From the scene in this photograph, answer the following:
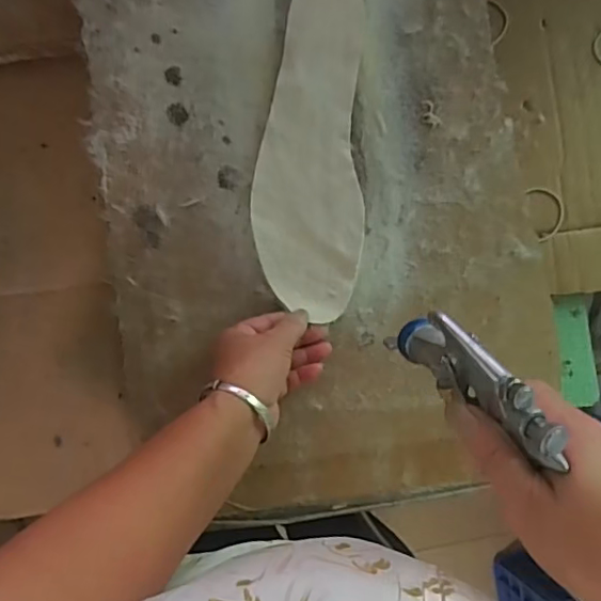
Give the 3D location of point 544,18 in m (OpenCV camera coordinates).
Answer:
(0.228, -0.261, 0.579)

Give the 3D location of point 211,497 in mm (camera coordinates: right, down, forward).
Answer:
(-58, 130, 392)

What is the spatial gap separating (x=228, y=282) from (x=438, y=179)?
0.672 ft

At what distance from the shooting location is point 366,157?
53.8 cm

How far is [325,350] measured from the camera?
0.519 m

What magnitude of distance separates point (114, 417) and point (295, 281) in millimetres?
195

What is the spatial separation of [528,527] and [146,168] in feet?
1.325

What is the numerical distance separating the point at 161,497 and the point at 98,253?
245 millimetres

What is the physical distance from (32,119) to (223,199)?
175 mm

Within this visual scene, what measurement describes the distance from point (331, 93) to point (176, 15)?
0.145 meters

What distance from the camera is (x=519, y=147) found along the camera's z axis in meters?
0.556

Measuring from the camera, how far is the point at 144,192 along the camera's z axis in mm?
523

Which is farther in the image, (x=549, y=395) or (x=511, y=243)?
(x=511, y=243)

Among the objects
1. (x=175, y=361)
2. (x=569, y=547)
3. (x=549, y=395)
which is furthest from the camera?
(x=175, y=361)

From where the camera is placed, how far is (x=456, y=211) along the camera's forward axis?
0.541 meters

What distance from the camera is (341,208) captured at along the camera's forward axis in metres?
0.528

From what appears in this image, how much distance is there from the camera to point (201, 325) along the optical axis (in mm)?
524

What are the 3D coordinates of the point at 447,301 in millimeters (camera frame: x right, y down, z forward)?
(132, 1, 542)

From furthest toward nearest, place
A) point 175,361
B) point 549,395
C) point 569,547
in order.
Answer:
point 175,361, point 549,395, point 569,547

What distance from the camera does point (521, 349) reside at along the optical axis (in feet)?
1.778

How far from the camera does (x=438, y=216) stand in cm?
54.1

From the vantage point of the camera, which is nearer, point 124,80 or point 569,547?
point 569,547

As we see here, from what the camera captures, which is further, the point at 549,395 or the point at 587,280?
the point at 587,280
